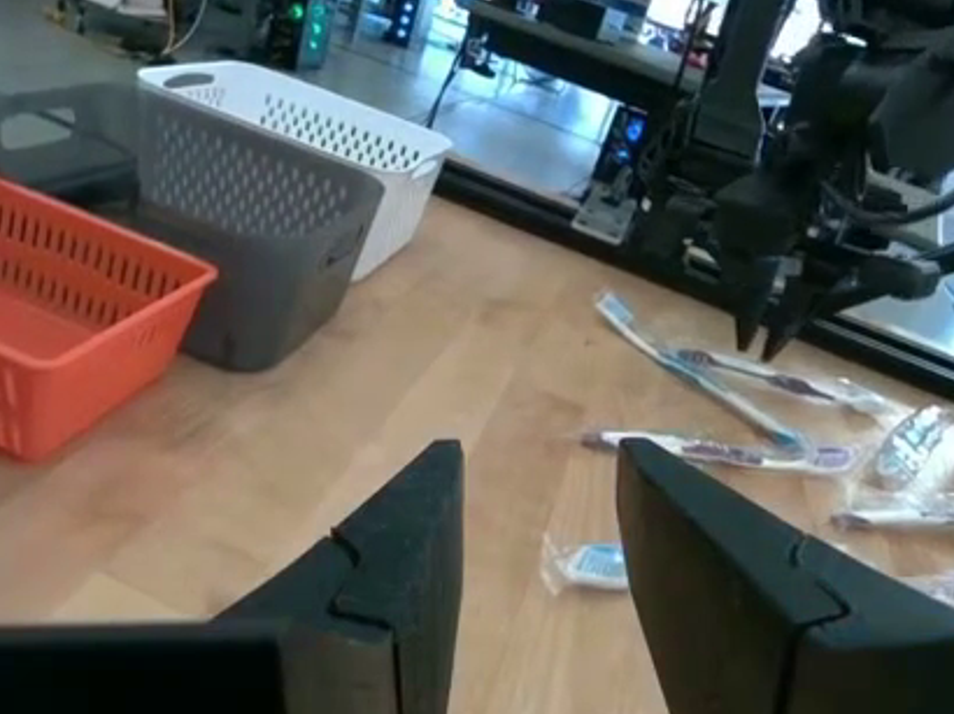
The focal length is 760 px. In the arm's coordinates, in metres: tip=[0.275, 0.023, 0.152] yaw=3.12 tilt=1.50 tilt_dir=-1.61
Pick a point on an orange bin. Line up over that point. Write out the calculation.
Orange bin: pixel (3, 266)
Spot straight below the gripper: below the picture
Error right in the picture ≈ -0.212 m
Error up in the picture ≈ 0.256 m
Picture right, in the arm's axes = (cos(yaw), sin(yaw)) = (cos(3.12), sin(3.12)) = (-1.000, 0.022)
Picture up, in the arm's axes = (-sin(yaw), cos(yaw)) = (-0.022, -1.000)
Move = error right × picture right + error up × picture up = -0.212 × (-1.000, 0.022) + 0.256 × (-0.022, -1.000) = (0.206, -0.261) m
Goal = tip + move = (0.275, 0.023) + (0.206, -0.261) = (0.481, -0.238) m
Length of the move = √(0.206² + (-0.261)²) = 0.333 m
Lined up before moving (within 0.02 m)? 0.333 ≥ 0.02, so no
